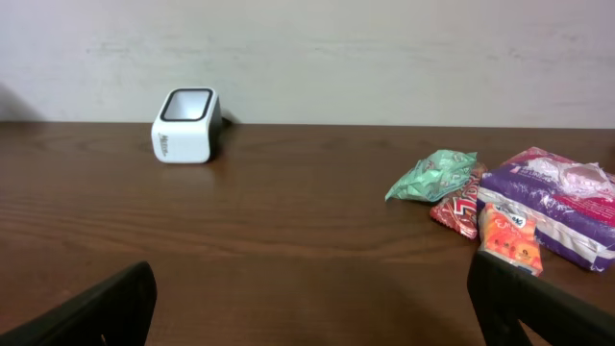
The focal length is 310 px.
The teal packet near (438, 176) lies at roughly 37 centimetres from the camera.
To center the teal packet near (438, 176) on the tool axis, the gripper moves 16 centimetres right and 9 centimetres down.
